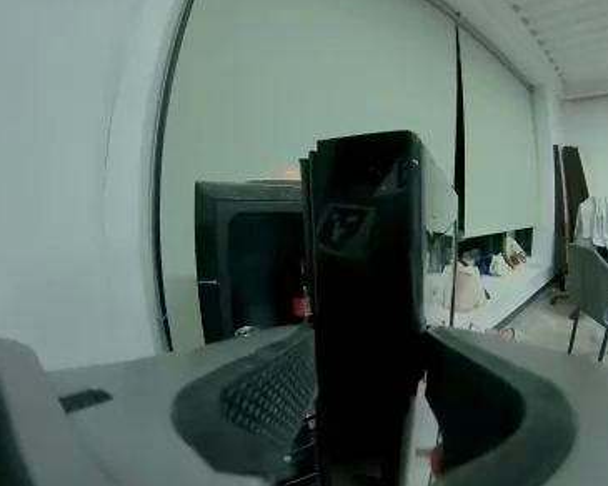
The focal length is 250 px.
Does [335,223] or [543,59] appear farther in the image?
[543,59]

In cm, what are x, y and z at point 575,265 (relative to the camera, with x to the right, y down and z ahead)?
(152.1, 21.0, 92.9)

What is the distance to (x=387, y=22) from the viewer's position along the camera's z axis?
104.7cm

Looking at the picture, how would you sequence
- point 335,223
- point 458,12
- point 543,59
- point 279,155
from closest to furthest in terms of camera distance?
point 335,223
point 279,155
point 458,12
point 543,59

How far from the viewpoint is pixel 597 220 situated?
1.442 metres

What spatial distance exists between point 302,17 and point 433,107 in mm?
987

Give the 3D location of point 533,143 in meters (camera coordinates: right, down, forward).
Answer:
(2.655, -1.105, 1.989)

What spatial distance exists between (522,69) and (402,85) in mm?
2091

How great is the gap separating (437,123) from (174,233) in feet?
5.129

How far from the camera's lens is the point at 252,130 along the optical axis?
2.997 ft

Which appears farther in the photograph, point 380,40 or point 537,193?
point 537,193

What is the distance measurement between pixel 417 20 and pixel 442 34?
0.295 metres

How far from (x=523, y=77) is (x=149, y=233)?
3640 mm

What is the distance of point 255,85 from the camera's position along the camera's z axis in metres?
0.880

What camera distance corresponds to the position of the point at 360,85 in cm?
106.4

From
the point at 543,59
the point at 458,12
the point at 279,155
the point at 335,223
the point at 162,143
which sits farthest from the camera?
the point at 543,59

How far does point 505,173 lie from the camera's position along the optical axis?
1.738 meters

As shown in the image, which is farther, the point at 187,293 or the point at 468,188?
the point at 468,188

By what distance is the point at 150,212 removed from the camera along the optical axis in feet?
2.658

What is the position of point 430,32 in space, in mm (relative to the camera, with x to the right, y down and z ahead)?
(792, -1436, 1187)

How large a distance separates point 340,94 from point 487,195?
1484mm

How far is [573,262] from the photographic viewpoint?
0.941 meters

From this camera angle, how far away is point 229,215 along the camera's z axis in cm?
28.3
